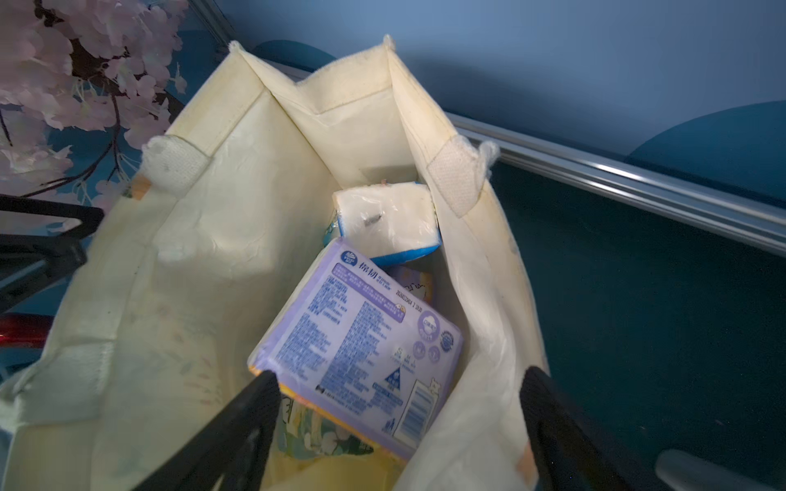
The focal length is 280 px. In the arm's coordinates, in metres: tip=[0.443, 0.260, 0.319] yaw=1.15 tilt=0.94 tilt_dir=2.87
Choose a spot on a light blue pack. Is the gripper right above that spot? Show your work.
Light blue pack: pixel (389, 219)
Spot straight below the gripper: (441, 390)
Offset right in the picture ≈ -0.024 m
Offset up in the picture ≈ 0.115 m
Picture right, in the arm's axes = (cos(yaw), sin(yaw)) = (cos(1.15), sin(1.15)) = (0.408, 0.913)
Picture up, in the arm's axes = (-sin(yaw), cos(yaw)) = (-0.913, 0.408)
Move = offset right × picture right + offset up × picture up = -0.024 × (0.408, 0.913) + 0.115 × (-0.913, 0.408) = (-0.115, 0.025) m
Target = tip + move = (0.443, 0.260) + (-0.115, 0.025) = (0.328, 0.285) m
Length of the move = √((-0.115)² + 0.025²) = 0.118 m
Lined up (within 0.02 m)? 0.118 ≥ 0.02, so no
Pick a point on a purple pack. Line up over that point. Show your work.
Purple pack: pixel (361, 336)
Spot straight below the gripper: (441, 390)
Offset right in the picture ≈ -0.036 m
Offset up in the picture ≈ 0.029 m
Picture right, in the arm's axes = (cos(yaw), sin(yaw)) = (cos(1.15), sin(1.15)) = (0.408, 0.913)
Picture up, in the arm's axes = (-sin(yaw), cos(yaw)) = (-0.913, 0.408)
Move = offset right × picture right + offset up × picture up = -0.036 × (0.408, 0.913) + 0.029 × (-0.913, 0.408) = (-0.041, -0.021) m
Target = tip + move = (0.443, 0.260) + (-0.041, -0.021) = (0.402, 0.239) m
Length of the move = √((-0.041)² + (-0.021)²) = 0.046 m
Already lined up (within 0.02 m)? 0.046 ≥ 0.02, so no
